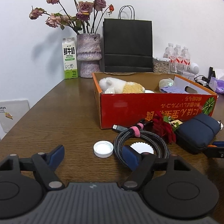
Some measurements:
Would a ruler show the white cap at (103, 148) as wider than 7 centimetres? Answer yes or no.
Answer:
No
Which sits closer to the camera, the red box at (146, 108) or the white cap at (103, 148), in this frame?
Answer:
The white cap
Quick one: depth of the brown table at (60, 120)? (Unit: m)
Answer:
0.289 metres
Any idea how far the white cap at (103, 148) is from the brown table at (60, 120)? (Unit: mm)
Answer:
139 millimetres
